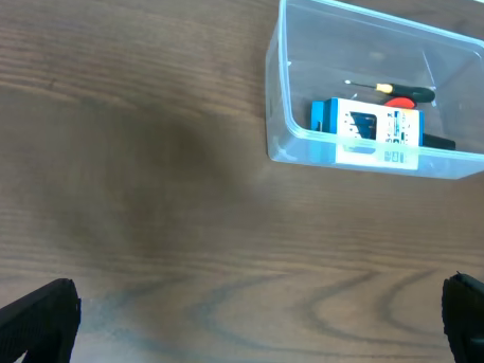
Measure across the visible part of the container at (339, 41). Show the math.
Physical size ≈ 19.6 cm
Edges: (388, 172), (406, 20)
Apparent size = √((406 - 388)² + (172 - 20)²) = 153 px
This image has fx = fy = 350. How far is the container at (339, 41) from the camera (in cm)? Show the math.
Depth = focal length × physical size / apparent size = 350 × 19.6 / 153 = 44.8 cm
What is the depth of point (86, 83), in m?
0.376
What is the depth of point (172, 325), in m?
0.320
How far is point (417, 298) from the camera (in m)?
0.411
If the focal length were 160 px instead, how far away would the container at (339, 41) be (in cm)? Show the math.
Depth = focal length × physical size / apparent size = 160 × 19.6 / 153 = 20.5 cm
